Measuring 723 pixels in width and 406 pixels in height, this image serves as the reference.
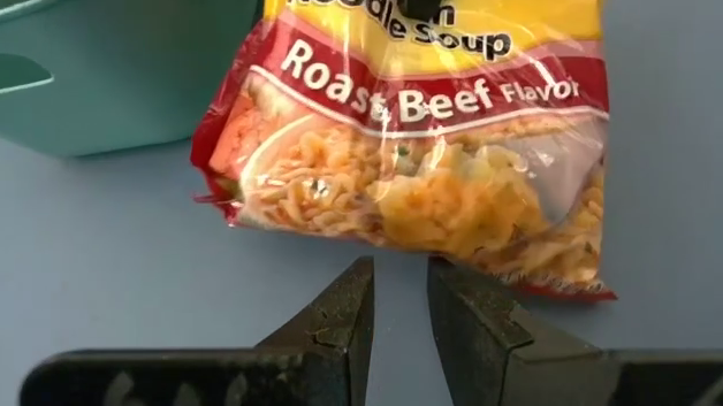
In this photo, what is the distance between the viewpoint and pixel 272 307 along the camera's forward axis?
13.2 centimetres

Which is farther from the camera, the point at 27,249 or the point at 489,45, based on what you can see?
the point at 27,249

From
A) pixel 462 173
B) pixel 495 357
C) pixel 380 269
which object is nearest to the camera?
pixel 495 357

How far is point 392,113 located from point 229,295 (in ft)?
0.298

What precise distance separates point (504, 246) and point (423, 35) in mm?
63

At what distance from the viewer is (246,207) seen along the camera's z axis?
0.104 meters

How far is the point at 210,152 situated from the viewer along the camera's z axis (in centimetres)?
11.6

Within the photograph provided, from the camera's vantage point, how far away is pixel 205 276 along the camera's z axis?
0.474 feet

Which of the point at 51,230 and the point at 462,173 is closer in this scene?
the point at 462,173

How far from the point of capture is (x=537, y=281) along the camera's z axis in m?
0.102

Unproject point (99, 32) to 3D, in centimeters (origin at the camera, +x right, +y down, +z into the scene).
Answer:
(-8.3, -5.4, 11.9)

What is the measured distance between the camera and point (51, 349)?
0.472ft

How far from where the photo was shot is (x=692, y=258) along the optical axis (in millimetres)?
111

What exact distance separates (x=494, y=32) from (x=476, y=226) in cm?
5.6

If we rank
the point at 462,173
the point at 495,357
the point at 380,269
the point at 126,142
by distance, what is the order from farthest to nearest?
the point at 126,142
the point at 380,269
the point at 462,173
the point at 495,357

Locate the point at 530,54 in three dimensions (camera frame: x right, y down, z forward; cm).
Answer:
(4.7, -4.1, 10.3)

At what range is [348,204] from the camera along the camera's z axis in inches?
3.77

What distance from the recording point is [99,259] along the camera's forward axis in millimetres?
159

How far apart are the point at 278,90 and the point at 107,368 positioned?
0.079 m

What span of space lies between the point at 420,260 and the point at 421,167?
0.046 meters

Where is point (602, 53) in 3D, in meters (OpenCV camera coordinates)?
(0.070, -0.043, 0.106)

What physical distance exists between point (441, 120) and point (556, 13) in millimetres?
49

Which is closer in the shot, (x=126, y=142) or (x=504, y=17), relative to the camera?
(x=504, y=17)
